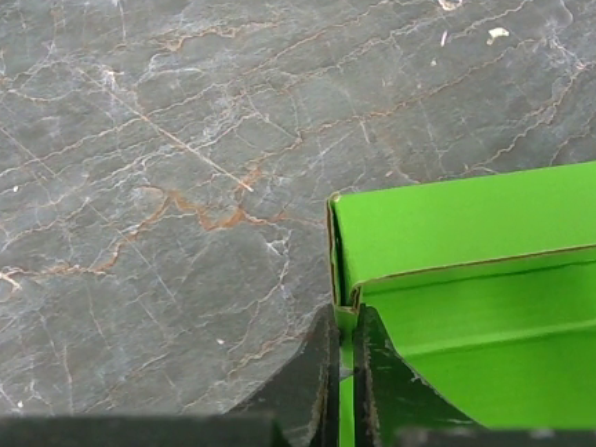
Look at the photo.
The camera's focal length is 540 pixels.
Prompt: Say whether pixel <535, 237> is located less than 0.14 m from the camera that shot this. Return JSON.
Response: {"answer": true}

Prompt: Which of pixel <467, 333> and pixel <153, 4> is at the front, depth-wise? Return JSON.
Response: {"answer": "pixel <467, 333>"}

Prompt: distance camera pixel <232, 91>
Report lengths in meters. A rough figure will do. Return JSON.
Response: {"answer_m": 0.22}

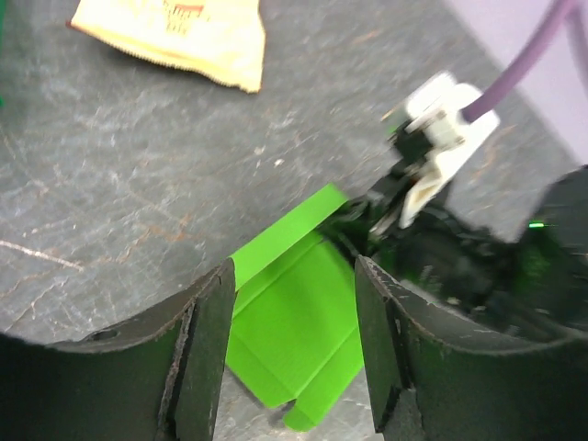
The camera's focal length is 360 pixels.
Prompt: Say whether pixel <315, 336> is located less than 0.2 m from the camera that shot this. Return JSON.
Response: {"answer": false}

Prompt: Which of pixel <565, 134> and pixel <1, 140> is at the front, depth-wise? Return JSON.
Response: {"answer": "pixel <1, 140>"}

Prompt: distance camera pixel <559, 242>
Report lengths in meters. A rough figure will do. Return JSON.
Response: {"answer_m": 0.14}

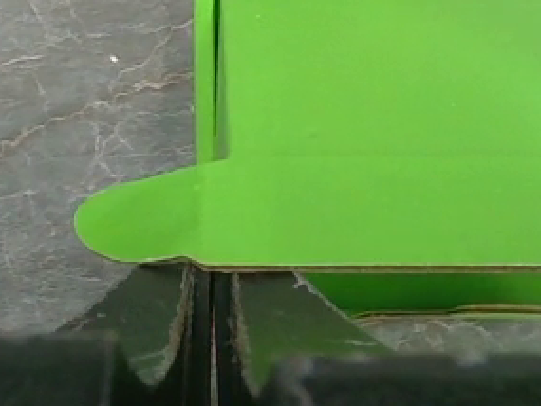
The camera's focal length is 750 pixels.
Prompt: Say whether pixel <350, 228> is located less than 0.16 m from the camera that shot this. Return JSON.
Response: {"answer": true}

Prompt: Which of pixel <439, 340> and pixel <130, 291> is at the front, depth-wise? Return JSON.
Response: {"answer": "pixel <130, 291>"}

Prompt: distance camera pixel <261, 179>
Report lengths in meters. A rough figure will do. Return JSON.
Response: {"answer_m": 0.11}

